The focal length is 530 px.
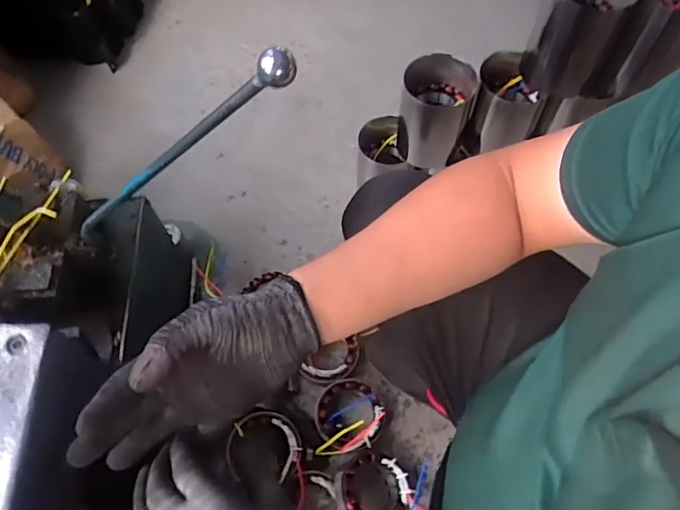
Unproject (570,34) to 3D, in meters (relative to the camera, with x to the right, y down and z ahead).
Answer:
(0.330, -0.315, 0.753)

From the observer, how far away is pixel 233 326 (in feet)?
1.204

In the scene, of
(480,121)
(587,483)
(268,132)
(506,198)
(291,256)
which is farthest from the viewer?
(268,132)

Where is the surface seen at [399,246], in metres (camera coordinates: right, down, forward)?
(0.048, -0.007, 0.429)

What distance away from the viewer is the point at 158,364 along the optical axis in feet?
1.095

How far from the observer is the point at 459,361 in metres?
0.578

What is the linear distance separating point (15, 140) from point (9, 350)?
66.8cm

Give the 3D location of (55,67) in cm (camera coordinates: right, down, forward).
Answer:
(-70.6, -46.7, 130.8)

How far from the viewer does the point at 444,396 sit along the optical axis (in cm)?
61.3

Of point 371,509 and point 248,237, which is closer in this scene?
point 371,509

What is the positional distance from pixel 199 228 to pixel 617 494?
915mm

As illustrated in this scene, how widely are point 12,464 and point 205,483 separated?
221 millimetres

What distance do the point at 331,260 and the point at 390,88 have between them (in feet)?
3.433

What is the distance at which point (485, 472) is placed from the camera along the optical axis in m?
0.411

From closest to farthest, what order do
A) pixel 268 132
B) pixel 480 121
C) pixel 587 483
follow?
pixel 587 483, pixel 480 121, pixel 268 132

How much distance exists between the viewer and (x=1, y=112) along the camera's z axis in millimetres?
1033

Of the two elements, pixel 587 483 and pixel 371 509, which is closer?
pixel 587 483

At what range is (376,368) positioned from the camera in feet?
3.067

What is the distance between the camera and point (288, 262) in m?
1.071

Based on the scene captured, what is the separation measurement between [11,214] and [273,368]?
1.422 ft

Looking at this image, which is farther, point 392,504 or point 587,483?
point 392,504

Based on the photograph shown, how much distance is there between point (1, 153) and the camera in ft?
3.319

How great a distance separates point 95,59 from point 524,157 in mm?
1219
